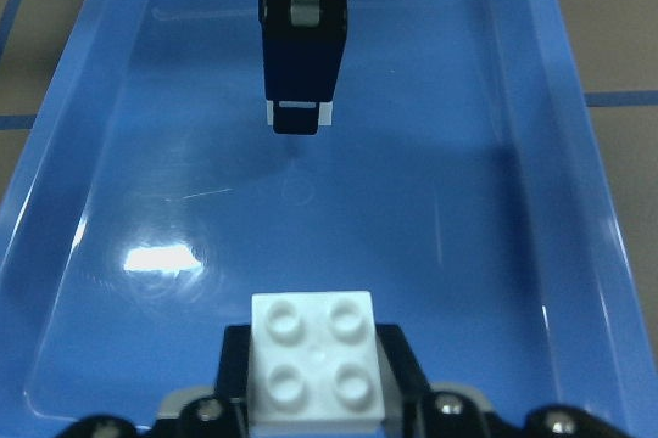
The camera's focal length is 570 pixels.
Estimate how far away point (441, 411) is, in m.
0.111
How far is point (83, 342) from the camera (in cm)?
25.0
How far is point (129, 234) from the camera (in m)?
0.279
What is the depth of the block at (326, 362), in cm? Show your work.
Real size ≈ 3.2 cm
Edges: (250, 364), (377, 362)
Apparent size = √((377 - 250)² + (364 - 362)²) = 127 px
Distance = focal length × real size / apparent size = 570 × 3.2 / 127 = 14.4 cm
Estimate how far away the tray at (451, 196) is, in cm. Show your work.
Real size ≈ 26.3 cm
Edges: (13, 178), (601, 174)
Apparent size = √((601 - 13)² + (178 - 174)²) = 588 px
Distance = focal length × real size / apparent size = 570 × 26.3 / 588 = 25.5 cm
